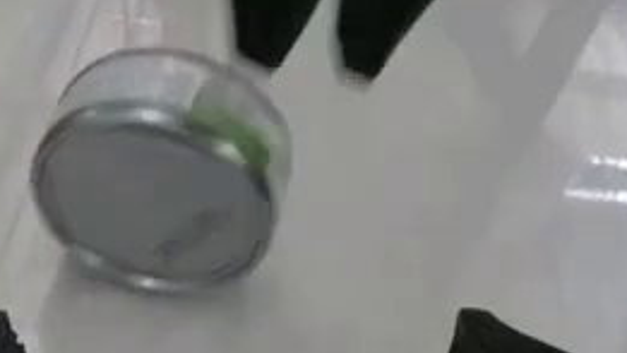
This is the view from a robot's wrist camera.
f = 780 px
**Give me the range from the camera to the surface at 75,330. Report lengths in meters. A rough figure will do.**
It's about 0.27 m away.

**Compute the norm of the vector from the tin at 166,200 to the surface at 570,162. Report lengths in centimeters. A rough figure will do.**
It comes to 24 cm.

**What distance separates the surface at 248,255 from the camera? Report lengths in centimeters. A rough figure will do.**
The depth is 27 cm.

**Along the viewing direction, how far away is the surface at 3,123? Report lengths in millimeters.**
I'd say 341 mm.

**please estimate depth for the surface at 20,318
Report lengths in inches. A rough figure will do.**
About 11 in.

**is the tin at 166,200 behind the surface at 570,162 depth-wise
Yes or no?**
No.

